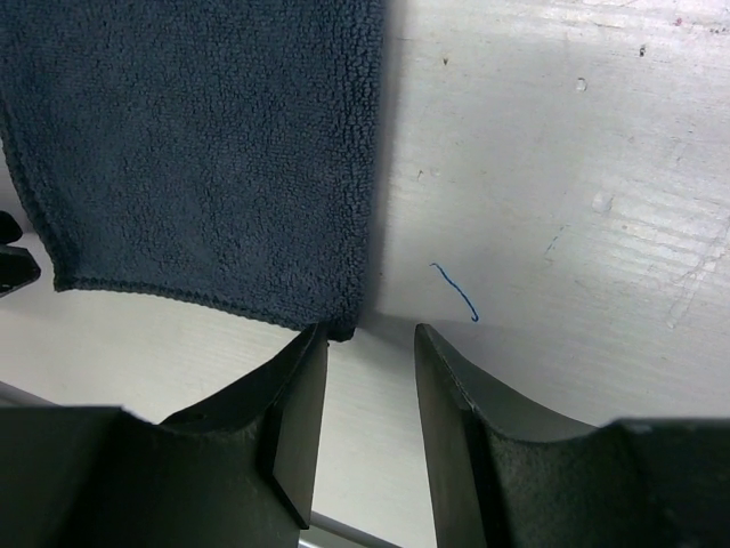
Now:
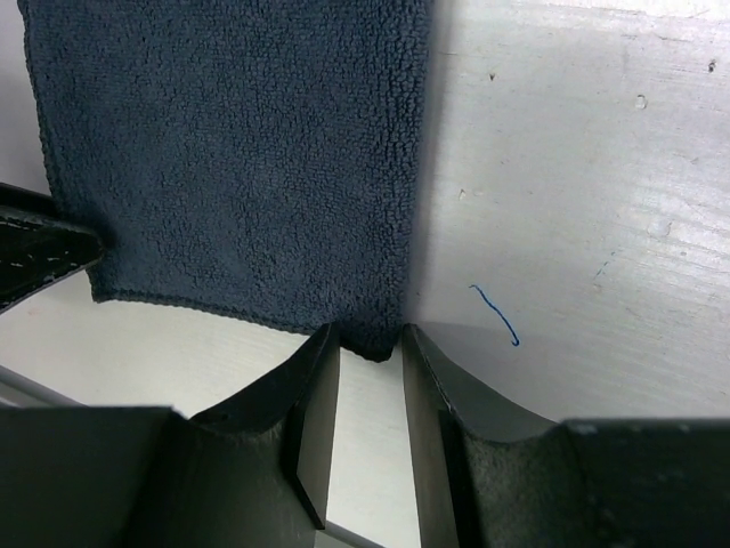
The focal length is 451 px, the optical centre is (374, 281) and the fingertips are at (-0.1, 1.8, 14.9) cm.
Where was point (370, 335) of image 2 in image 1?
[333, 316]
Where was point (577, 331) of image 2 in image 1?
[532, 305]
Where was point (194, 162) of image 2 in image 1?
[157, 147]
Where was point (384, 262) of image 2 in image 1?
[345, 242]
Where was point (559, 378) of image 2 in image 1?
[517, 351]
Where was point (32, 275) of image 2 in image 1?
out of view
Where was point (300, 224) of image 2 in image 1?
[263, 208]
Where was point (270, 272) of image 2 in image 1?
[235, 256]
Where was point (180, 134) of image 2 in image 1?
[143, 119]
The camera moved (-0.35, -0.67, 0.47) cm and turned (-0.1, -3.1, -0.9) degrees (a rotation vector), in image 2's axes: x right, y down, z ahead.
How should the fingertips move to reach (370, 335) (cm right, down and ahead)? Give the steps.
In image 1: (333, 316)
Lens distortion: small
Corrected for the turn = (333, 316) rotated by (0.1, 3.1, 0.9) degrees = (357, 315)
Parallax in y = 315 − 335 = -20 px
Pixels from centre = 315 − 281 = 34 px
Depth = (focal length × move down − pixels from centre × move ahead) / parallax = (451 × (-0.67) − 34 × 0.47) / (-20) = (-302.17 − 15.98) / (-20) = -318.15 / (-20) = 15.9 cm
Right of the camera = (x − centre x) × depth / focal length = (370 − 374) × 15.9 / 451 = -0.1 cm
Down from the camera = (y − centre y) × depth / focal length = (335 − 281) × 15.9 / 451 = 1.9 cm
Offset = (right, down, depth) − fingertips = (-0.1, 1.9, 15.9) − (-0.1, 1.8, 14.9) = (0.0, 0.1, 1.0) cm
Would closing now pinch that exact spot? maybe
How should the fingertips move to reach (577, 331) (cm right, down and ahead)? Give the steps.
In image 1: (532, 305)
Lens distortion: small
Corrected for the turn = (532, 305) rotated by (0.1, 3.1, 0.9) degrees = (560, 307)
Parallax in y = 307 − 331 = -24 px
Pixels from centre = 307 − 281 = 26 px
Depth = (focal length × move down − pixels from centre × move ahead) / parallax = (451 × (-0.67) − 26 × 0.47) / (-24) = (-302.17 − 12.22) / (-24) = -314.39 / (-24) = 13.1 cm
Right of the camera = (x − centre x) × depth / focal length = (577 − 374) × 13.1 / 451 = 5.9 cm
Down from the camera = (y − centre y) × depth / focal length = (331 − 281) × 13.1 / 451 = 1.5 cm
Offset = (right, down, depth) − fingertips = (5.9, 1.5, 13.1) − (-0.1, 1.8, 14.9) = (6.0, -0.3, -1.8) cm
Would closing now pinch that exact spot? no
